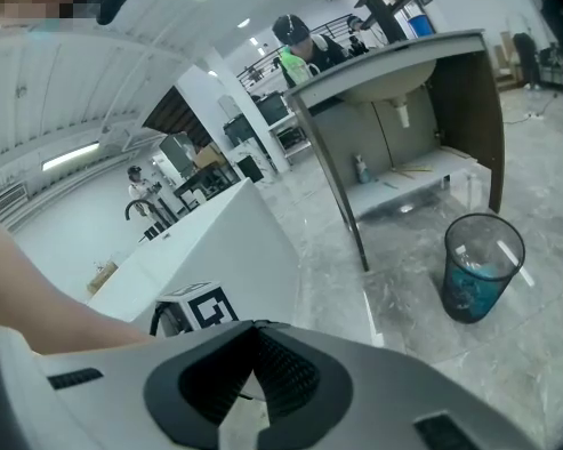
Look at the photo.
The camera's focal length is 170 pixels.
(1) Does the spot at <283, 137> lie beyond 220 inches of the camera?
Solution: no
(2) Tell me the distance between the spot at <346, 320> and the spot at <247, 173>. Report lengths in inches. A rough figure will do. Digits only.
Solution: 99
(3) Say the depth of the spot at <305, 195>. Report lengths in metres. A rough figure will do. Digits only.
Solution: 1.74
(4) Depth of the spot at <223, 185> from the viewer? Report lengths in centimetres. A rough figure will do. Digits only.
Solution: 339
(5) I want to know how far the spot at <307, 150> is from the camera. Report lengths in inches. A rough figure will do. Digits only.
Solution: 123
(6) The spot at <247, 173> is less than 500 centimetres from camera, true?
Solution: yes
